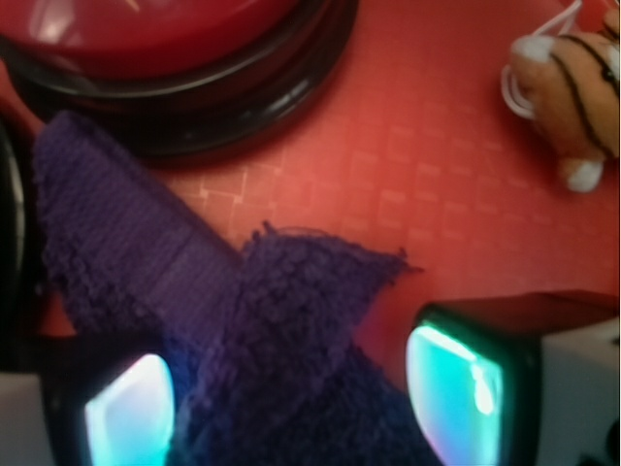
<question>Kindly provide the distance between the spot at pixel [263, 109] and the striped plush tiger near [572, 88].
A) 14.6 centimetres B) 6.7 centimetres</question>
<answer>B)</answer>
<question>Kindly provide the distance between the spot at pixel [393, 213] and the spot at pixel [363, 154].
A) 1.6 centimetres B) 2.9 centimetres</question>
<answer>A)</answer>
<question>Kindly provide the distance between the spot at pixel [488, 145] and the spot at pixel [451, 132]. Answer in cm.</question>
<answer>1.1 centimetres</answer>
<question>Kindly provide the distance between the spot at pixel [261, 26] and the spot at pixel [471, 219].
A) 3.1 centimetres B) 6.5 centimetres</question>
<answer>B)</answer>
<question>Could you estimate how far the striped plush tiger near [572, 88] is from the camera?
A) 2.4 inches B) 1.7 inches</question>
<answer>A)</answer>
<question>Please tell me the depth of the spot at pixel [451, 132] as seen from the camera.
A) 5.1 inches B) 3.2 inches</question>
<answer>B)</answer>
